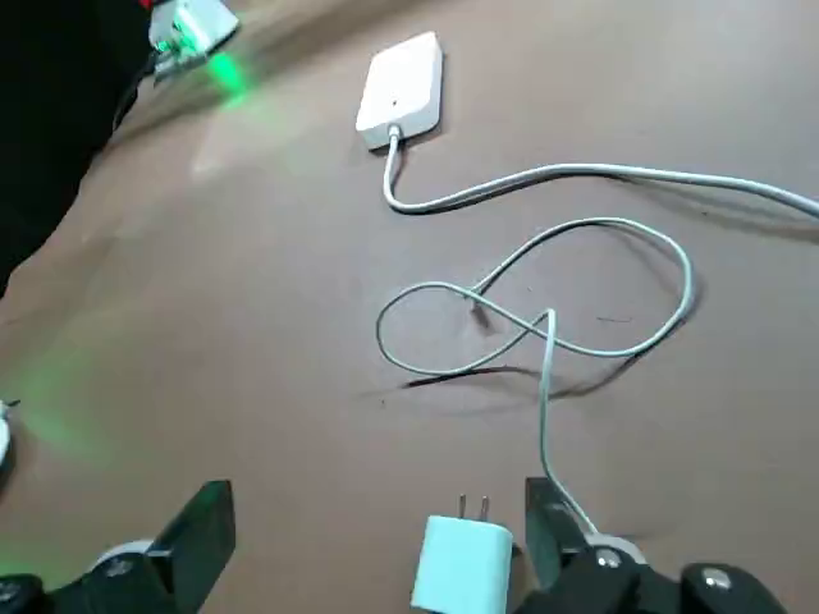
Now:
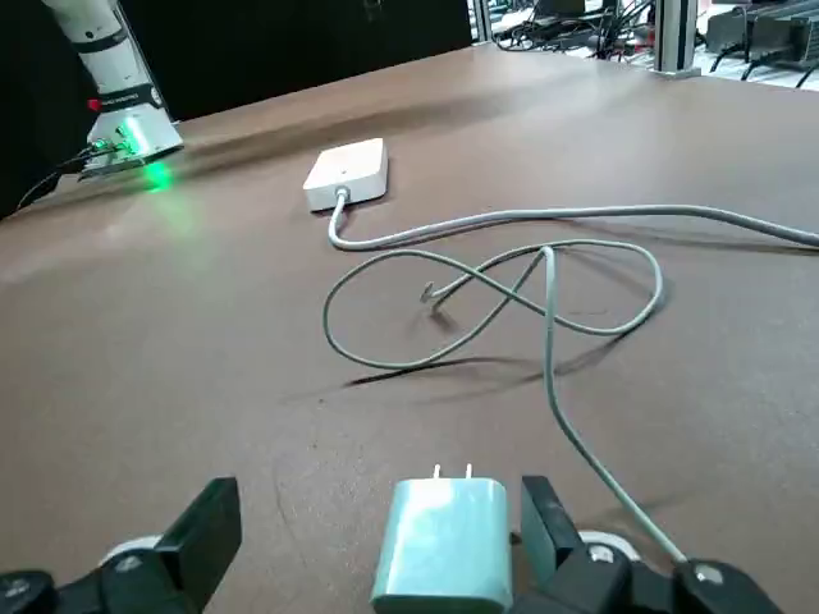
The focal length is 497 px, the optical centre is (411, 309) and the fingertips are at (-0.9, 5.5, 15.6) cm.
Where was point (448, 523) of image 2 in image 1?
[464, 560]
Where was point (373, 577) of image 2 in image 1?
[413, 586]
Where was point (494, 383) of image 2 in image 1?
[521, 397]
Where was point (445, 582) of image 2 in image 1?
[460, 606]
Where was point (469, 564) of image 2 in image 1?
[476, 596]
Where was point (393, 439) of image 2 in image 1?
[432, 452]
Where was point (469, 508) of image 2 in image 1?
[479, 551]
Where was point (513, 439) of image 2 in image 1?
[529, 463]
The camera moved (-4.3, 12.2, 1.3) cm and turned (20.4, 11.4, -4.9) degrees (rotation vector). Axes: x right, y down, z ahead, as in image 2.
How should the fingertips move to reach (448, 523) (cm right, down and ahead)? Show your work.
In image 1: (464, 560)
Lens distortion: small
Without the rotation = (464, 560) rotated by (-20.4, -11.4, 4.9) degrees = (327, 848)
Disparity in y = 848 - 523 = 325 px
Pixels from centre = 848 - 309 = 539 px
Depth = (focal length * move down - pixels from centre * move ahead) / disparity = (497 * 12.2 - 539 * 1.3) / 325 = (6063.4 - 700.7) / 325 = 5362.7 / 325 = 16.5 cm
Right of the camera = (x - centre x) * depth / focal length = (448 - 411) * 16.5 / 497 = 1.2 cm
Down from the camera = (y - centre y) * depth / focal length = (523 - 309) * 16.5 / 497 = 7.1 cm
Offset = (right, down, depth) - fingertips = (1.2, 7.1, 16.5) - (-0.9, 5.5, 15.6) = (2.1, 1.6, 0.9) cm
Would the fingertips close on that exact spot? no
